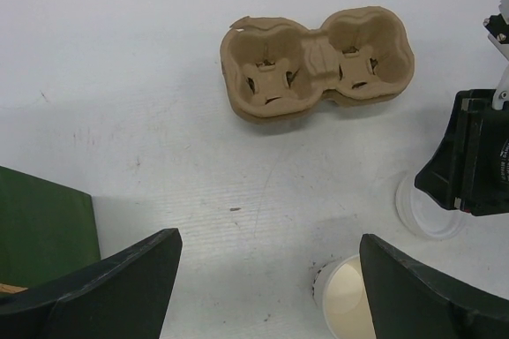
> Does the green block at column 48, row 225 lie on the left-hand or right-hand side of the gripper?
Left
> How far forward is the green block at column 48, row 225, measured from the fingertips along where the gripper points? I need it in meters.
Approximately 0.074 meters
